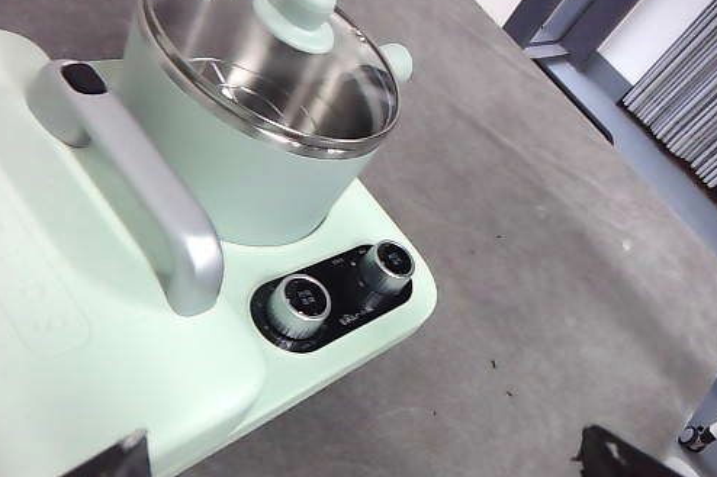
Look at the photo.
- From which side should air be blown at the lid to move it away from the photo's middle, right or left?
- Right.
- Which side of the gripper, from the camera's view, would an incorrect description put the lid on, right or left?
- Right.
